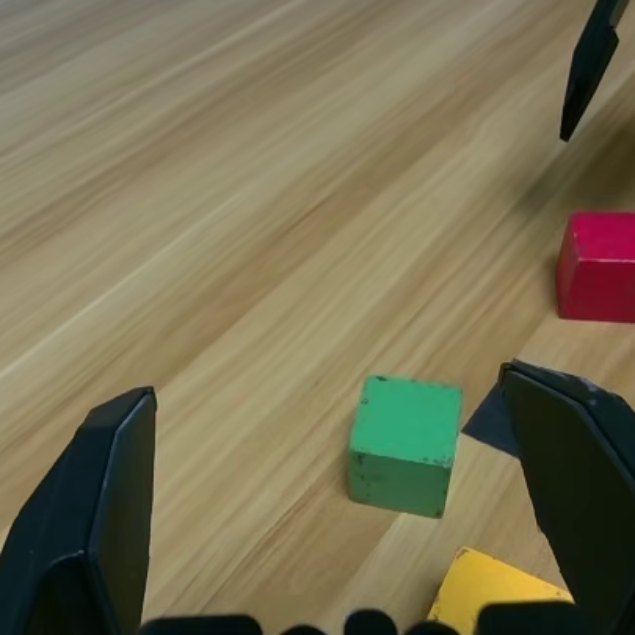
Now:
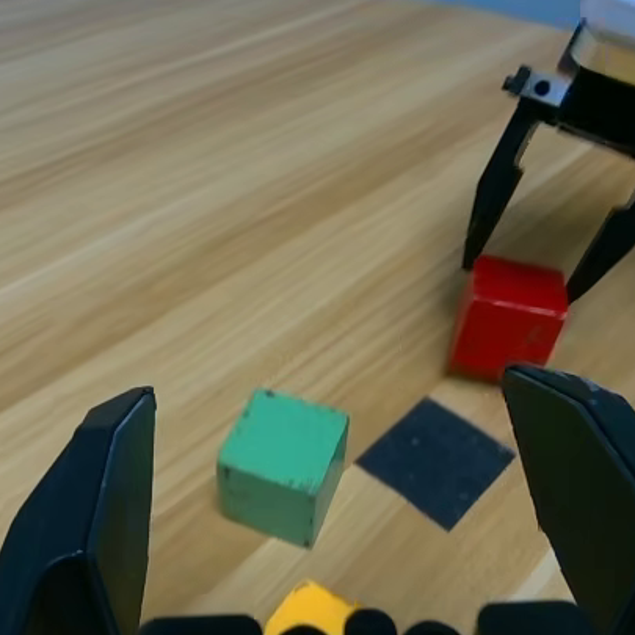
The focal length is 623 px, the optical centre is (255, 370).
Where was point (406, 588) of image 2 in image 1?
[541, 543]
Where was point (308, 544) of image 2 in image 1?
[439, 515]
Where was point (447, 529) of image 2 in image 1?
hidden
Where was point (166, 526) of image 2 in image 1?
[301, 515]
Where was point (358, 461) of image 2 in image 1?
[466, 430]
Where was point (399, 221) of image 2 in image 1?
[449, 191]
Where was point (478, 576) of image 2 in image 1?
hidden
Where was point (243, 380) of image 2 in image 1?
[337, 367]
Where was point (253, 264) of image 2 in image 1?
[317, 252]
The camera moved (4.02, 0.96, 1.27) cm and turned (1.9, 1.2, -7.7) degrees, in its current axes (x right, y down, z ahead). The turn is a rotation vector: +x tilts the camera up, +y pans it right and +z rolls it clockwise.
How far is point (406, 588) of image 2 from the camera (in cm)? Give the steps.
In image 1: (541, 543)
Lens distortion: small
With the camera's turn undone = (541, 543) rotated by (-1.9, -1.2, 7.7) degrees = (501, 600)
Disparity in x = 501 - 406 = 95 px
Pixels from centre = 501 - 255 = 246 px
Depth = (focal length * move right - pixels from centre * move ahead) / disparity = (623 * 4.02 - 246 * 1.27) / 95 = (2504.46 - 312.42) / 95 = 2192.04 / 95 = 23.1 cm
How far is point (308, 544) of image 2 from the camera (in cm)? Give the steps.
In image 1: (439, 515)
Lens distortion: small
With the camera's turn undone = (439, 515) rotated by (-1.9, -1.2, 7.7) degrees = (404, 559)
Disparity in x = 404 - 308 = 96 px
Pixels from centre = 404 - 255 = 149 px
Depth = (focal length * move right - pixels from centre * move ahead) / disparity = (623 * 4.02 - 149 * 1.27) / 96 = (2504.46 - 189.23) / 96 = 2315.23 / 96 = 24.1 cm
